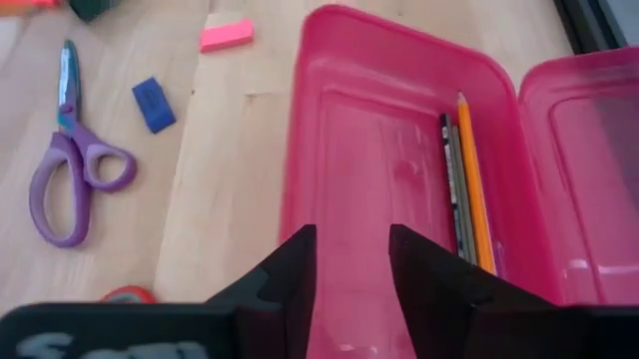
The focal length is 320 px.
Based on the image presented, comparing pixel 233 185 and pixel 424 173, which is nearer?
pixel 424 173

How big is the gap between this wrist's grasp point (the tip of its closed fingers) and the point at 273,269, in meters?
0.043

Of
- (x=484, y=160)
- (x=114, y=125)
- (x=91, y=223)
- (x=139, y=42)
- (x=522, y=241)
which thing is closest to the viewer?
(x=522, y=241)

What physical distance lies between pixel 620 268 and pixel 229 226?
22.8cm

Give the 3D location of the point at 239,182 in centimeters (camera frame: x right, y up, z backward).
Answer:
(-5.7, -0.1, -22.7)

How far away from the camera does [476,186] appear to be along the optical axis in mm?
193

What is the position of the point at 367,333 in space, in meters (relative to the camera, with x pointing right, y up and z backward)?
(0.025, -0.079, -0.167)

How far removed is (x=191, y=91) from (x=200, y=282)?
0.508ft

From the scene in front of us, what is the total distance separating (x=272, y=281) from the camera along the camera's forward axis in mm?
66

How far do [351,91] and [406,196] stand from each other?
7.5cm

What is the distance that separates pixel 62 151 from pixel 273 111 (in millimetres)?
162

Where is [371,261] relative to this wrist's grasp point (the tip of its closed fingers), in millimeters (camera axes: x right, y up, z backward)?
(18, -26, -72)

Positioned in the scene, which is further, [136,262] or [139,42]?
[139,42]

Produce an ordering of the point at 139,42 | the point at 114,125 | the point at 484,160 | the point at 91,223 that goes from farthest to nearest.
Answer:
the point at 139,42 → the point at 114,125 → the point at 91,223 → the point at 484,160

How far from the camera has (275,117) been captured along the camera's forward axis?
0.246 m

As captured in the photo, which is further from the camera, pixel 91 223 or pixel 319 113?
pixel 91 223

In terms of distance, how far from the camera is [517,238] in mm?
178

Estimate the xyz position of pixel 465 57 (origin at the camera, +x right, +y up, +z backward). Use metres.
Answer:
(0.090, 0.078, -0.200)

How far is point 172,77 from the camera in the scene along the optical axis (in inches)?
10.74

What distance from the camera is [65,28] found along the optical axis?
0.313 m

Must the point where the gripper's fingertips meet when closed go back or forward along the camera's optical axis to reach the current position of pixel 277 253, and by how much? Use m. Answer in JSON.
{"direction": "back", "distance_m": 0.028}

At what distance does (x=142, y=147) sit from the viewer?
0.248 m

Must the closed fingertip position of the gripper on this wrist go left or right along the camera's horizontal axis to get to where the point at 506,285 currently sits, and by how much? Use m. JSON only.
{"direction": "right", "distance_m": 0.027}

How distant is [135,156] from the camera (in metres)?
0.245

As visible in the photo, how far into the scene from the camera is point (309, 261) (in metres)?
0.083

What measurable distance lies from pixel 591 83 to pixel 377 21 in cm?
14.6

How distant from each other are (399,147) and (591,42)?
15.7 centimetres
